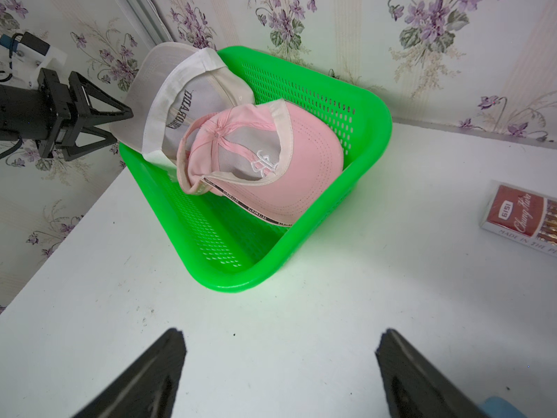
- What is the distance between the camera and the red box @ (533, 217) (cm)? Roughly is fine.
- The red box @ (533, 217) sits about 24 cm away.
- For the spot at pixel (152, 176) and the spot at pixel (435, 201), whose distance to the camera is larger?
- The spot at pixel (152, 176) sits farther back.
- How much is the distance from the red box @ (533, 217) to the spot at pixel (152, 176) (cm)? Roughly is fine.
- I'd say 45 cm.
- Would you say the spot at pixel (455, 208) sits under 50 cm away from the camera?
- Yes.
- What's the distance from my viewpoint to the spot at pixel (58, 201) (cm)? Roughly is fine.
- It's about 48 cm away.
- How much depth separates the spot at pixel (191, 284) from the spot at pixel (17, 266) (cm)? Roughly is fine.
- Around 13 cm deeper.
